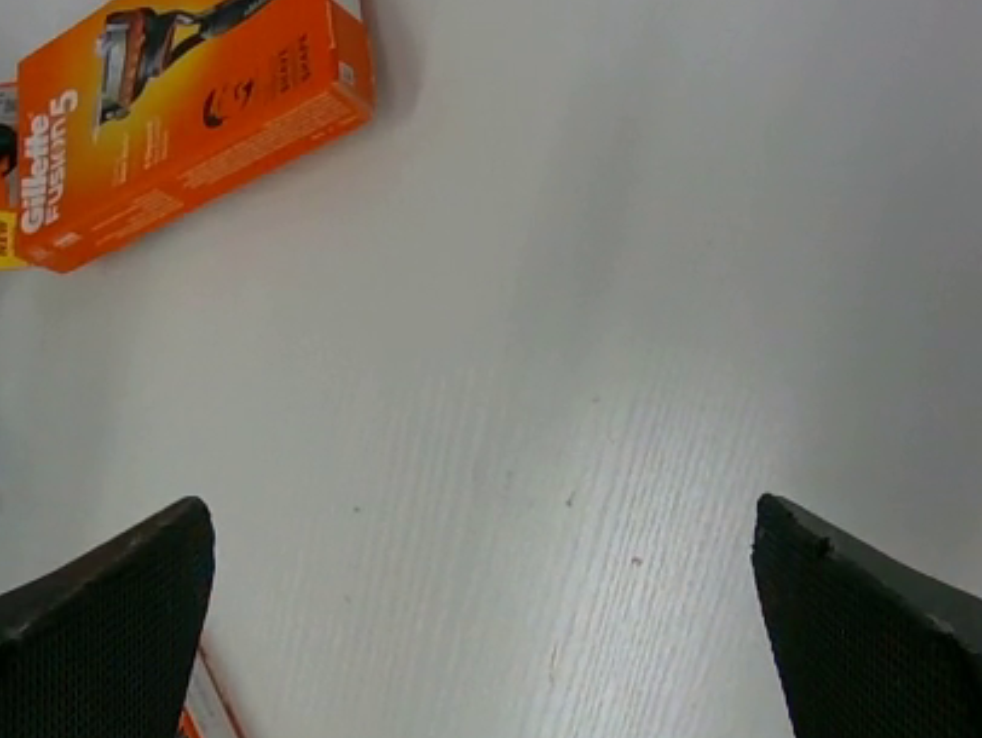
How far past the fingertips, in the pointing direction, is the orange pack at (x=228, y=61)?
about 24.6 centimeters
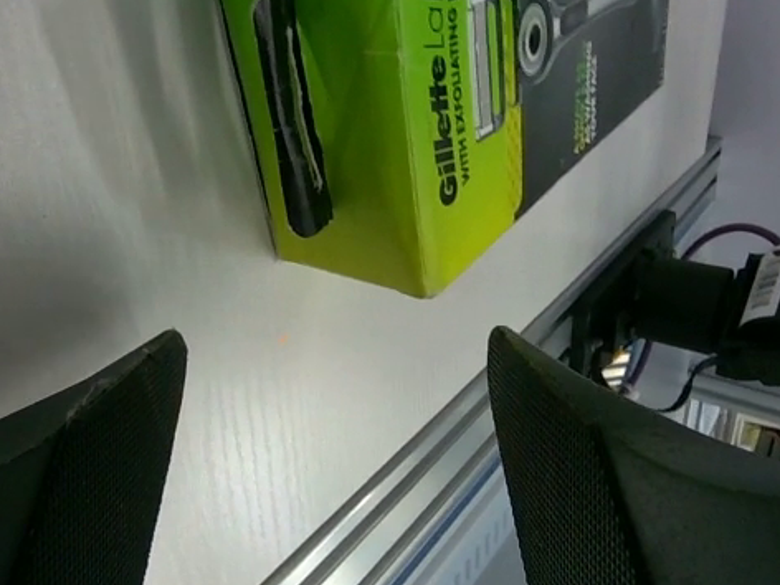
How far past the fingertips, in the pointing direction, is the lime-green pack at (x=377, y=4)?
about 3.8 centimeters
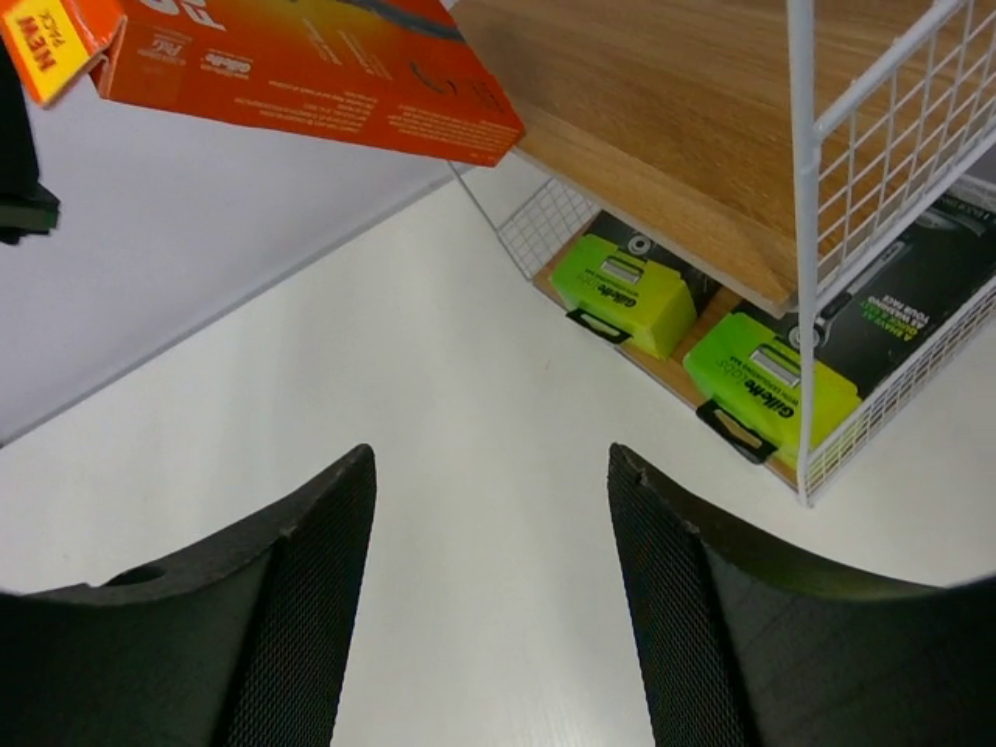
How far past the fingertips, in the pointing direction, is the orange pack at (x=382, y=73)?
about 14.0 centimeters
